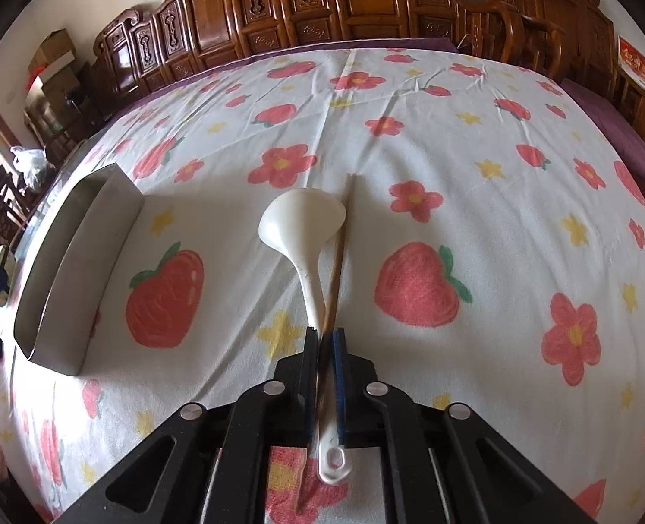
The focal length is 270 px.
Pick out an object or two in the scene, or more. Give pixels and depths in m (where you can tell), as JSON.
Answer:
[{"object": "single chopstick", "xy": [341, 248], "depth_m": 0.156}, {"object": "white spoon", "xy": [302, 221], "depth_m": 0.144}, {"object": "tray", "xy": [73, 277]}]

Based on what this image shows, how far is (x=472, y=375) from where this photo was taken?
0.350 feet

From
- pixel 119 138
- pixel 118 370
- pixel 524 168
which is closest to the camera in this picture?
pixel 118 370

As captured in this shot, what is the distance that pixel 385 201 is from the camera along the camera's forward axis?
0.552ft

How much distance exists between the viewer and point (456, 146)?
0.187 metres

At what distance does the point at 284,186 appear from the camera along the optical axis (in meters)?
0.193

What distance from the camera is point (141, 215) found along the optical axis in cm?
22.1

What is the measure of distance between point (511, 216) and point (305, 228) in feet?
0.451

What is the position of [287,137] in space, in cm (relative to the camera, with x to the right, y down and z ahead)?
(-3.3, -11.6, 22.8)

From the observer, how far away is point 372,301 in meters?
0.137

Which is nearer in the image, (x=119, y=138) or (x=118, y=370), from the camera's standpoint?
(x=118, y=370)

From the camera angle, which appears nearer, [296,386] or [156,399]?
[296,386]

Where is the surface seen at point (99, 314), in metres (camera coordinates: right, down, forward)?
(-0.199, 0.044, 0.171)

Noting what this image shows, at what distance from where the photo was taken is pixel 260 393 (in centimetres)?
7.4

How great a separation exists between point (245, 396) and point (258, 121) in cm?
27.5

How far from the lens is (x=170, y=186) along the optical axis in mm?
233

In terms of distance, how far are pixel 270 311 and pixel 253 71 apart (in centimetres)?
45.4

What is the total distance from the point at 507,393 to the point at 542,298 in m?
0.061
